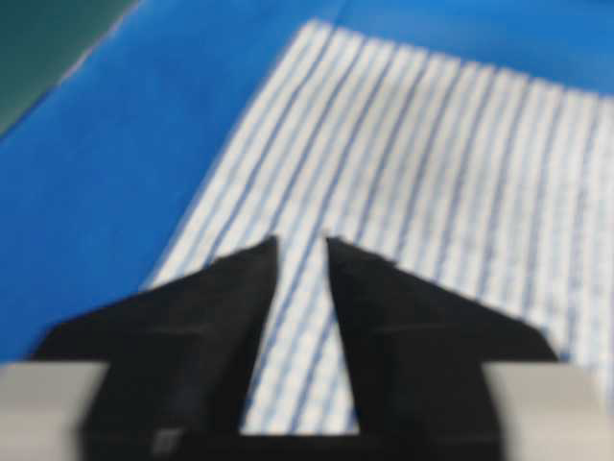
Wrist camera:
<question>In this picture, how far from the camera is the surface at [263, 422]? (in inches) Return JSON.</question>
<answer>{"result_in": 11.7}</answer>
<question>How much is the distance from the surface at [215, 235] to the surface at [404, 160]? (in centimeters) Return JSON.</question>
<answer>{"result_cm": 14.4}</answer>
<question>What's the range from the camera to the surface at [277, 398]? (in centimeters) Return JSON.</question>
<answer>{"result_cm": 30.6}</answer>
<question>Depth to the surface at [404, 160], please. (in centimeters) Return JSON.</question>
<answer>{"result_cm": 42.3}</answer>
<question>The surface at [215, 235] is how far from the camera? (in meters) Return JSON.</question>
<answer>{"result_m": 0.372}</answer>
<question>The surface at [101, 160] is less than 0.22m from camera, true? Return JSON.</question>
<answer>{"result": false}</answer>
